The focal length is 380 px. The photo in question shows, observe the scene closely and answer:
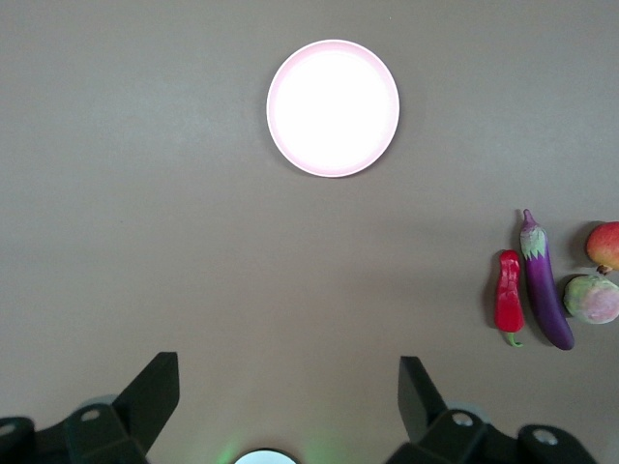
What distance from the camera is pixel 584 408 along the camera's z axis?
664 mm

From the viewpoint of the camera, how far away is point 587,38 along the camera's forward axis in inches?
21.95

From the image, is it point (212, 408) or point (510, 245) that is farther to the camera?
point (212, 408)

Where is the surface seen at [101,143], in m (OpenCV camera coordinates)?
(-0.342, -0.150, 0.601)

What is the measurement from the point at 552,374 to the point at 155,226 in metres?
0.735

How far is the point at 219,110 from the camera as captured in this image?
58.8 cm

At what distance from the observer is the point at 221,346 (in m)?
0.659

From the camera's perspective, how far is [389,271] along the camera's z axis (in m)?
0.629

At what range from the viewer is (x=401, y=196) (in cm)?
60.6

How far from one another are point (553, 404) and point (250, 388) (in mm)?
545

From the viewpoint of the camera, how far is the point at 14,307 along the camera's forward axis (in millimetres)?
655

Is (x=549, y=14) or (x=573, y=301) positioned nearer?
(x=549, y=14)

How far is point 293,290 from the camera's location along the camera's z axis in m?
0.638

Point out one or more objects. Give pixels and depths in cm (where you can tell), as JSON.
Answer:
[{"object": "pomegranate", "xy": [607, 246]}, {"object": "pink plate", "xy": [272, 107], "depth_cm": 56.6}]

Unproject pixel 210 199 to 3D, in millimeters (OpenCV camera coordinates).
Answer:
(-167, -60, 614)

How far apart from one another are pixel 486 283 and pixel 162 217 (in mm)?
554

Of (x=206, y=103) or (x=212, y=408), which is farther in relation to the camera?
(x=212, y=408)

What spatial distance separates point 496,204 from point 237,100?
1.466 ft
